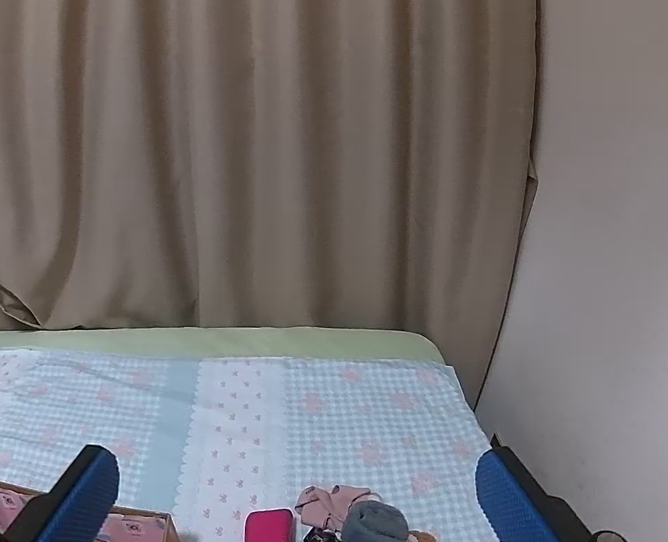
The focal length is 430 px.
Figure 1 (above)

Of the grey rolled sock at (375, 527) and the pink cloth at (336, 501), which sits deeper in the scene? the pink cloth
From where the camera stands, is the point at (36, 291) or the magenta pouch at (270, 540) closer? the magenta pouch at (270, 540)
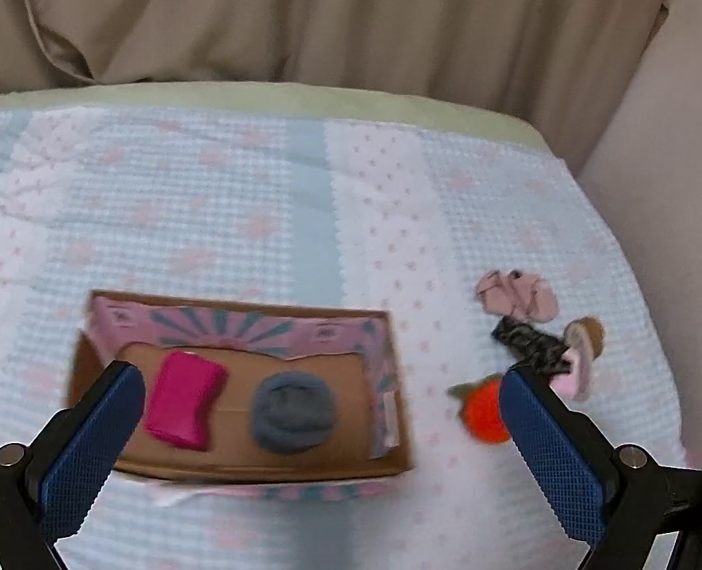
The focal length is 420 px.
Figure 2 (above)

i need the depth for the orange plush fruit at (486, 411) 0.446 m
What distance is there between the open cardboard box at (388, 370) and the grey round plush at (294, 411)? 0.103 m
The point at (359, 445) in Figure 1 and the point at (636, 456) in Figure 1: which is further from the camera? the point at (359, 445) in Figure 1
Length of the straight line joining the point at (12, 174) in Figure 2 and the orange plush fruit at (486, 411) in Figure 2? 0.819 m
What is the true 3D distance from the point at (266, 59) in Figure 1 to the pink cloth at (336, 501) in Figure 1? 0.849 m
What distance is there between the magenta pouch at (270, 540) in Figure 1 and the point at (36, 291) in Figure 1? 0.864 m
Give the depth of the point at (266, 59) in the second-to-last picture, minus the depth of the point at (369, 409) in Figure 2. 0.349 m
